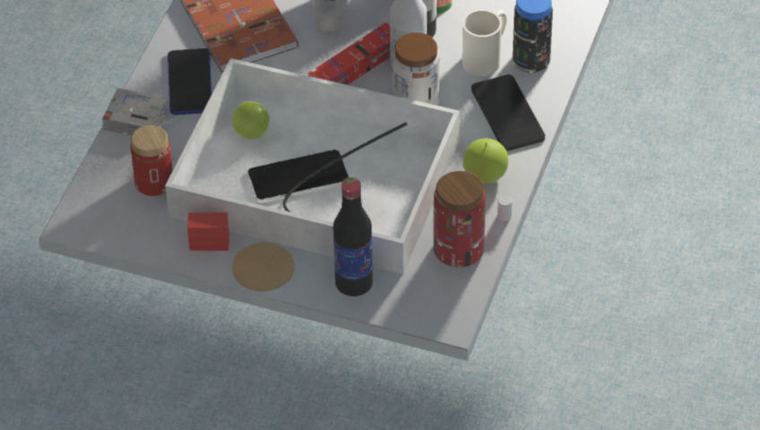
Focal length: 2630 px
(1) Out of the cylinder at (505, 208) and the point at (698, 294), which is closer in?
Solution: cylinder at (505, 208)
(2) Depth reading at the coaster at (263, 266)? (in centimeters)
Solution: 419
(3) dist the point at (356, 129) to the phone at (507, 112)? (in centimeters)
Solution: 26
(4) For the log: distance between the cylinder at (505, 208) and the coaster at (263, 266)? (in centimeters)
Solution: 40
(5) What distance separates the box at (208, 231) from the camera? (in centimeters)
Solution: 418
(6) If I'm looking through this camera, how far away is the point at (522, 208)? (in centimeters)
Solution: 427
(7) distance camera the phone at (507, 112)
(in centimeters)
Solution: 440
